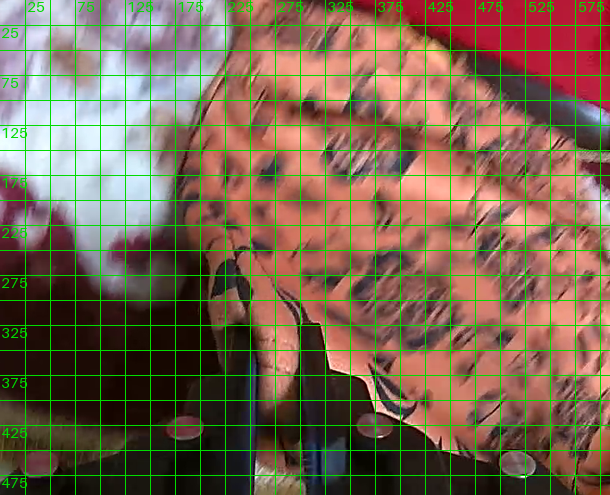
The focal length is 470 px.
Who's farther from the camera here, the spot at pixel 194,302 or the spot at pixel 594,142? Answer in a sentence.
The spot at pixel 594,142 is farther.
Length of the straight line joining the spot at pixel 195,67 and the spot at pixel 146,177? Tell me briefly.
Estimated: 13 cm.
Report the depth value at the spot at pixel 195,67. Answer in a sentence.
Its depth is about 34 cm.
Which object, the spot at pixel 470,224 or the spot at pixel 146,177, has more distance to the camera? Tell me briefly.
the spot at pixel 470,224
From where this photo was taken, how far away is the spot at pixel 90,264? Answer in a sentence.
It's 22 cm away.
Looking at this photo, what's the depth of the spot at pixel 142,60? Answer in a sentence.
That's 32 cm.
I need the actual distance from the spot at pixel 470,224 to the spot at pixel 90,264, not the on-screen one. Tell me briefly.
Somewhere around 26 cm.
